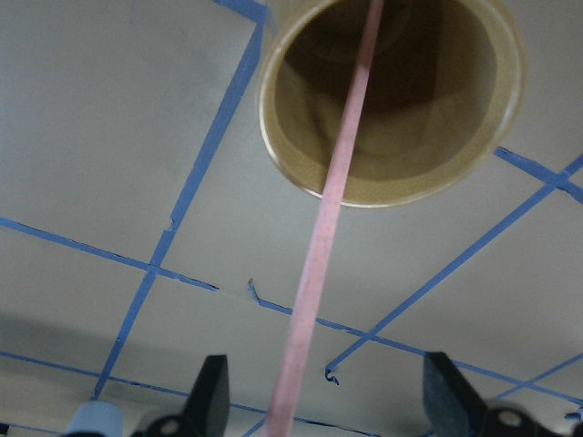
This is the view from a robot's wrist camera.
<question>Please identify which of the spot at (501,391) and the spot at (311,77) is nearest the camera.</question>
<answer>the spot at (311,77)</answer>
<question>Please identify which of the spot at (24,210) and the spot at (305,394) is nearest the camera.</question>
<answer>the spot at (24,210)</answer>
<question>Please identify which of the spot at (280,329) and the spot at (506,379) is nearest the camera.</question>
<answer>the spot at (280,329)</answer>
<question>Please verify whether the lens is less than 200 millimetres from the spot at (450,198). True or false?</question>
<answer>false</answer>
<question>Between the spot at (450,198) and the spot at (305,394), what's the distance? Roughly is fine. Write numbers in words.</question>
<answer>three hundred sixty-three millimetres</answer>
